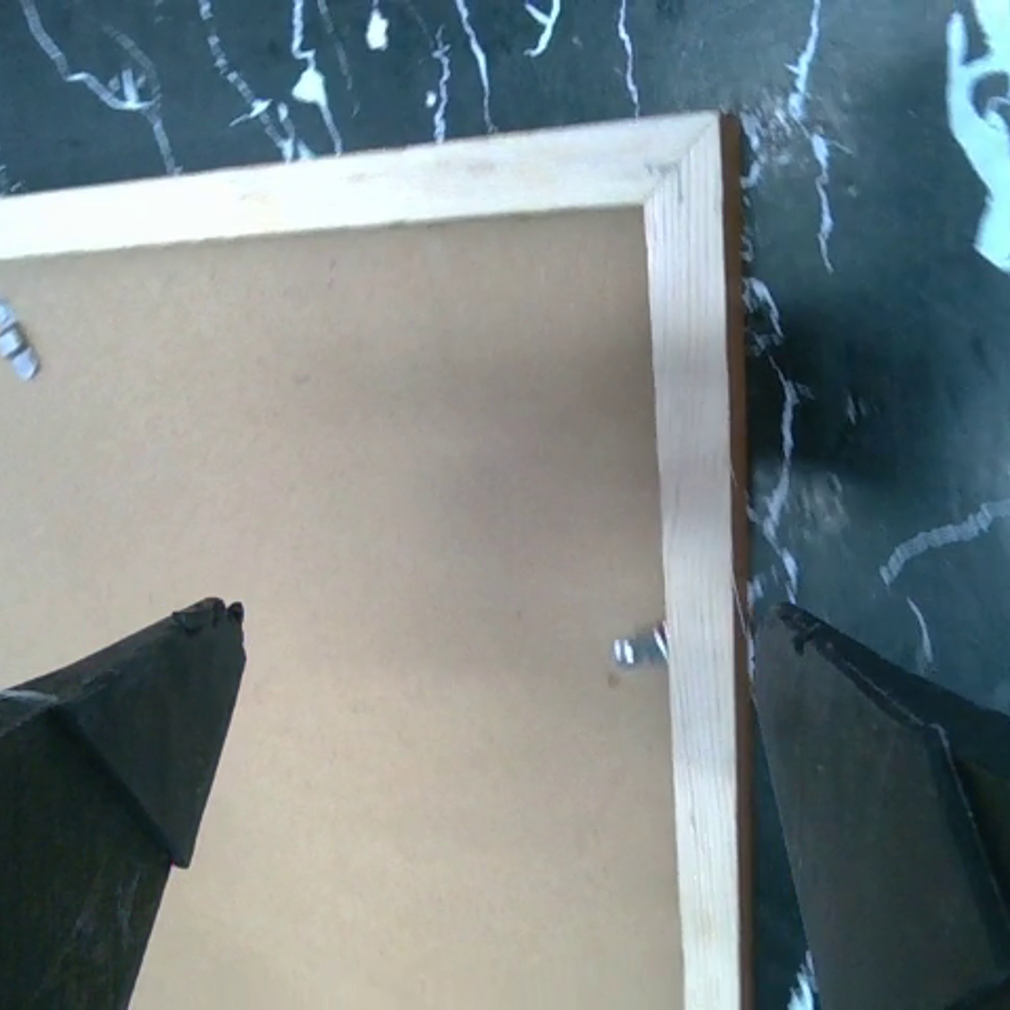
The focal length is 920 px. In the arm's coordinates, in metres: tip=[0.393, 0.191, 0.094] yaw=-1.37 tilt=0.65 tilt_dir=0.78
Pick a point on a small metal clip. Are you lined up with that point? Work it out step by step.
Small metal clip: at (13, 341)
Going straight down, the gripper lands at: (618, 495)
Error right in the image ≈ -0.185 m
Error up in the image ≈ 0.025 m
Image right, in the arm's axes = (cos(yaw), sin(yaw)) = (cos(-1.37), sin(-1.37)) = (0.199, -0.980)
Image up, in the arm's axes = (-sin(yaw), cos(yaw)) = (0.980, 0.199)
Move = error right · image right + error up · image up = -0.185 · (0.199, -0.980) + 0.025 · (0.980, 0.199) = (-0.012, 0.186) m
New position = tip + move = (0.393, 0.191) + (-0.012, 0.186) = (0.381, 0.377) m
Length of the move = √((-0.012)² + 0.186²) = 0.186 m
Lined up (within 0.02 m)? 0.186 ≥ 0.02, so no
